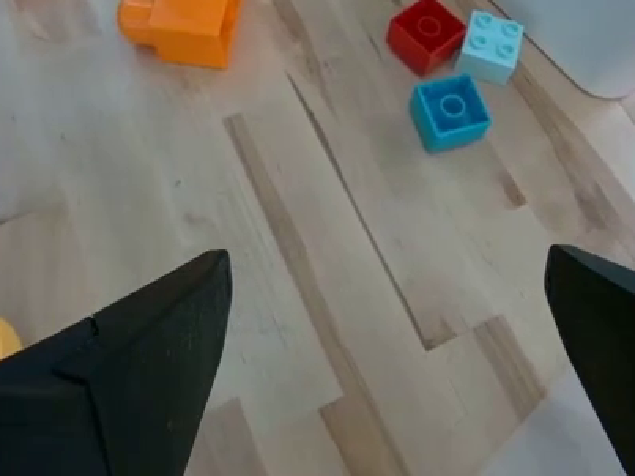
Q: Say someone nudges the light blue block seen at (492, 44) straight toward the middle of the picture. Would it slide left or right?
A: left
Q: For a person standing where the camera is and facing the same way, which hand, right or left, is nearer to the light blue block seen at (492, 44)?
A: right
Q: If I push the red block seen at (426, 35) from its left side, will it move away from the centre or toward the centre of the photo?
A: away from the centre
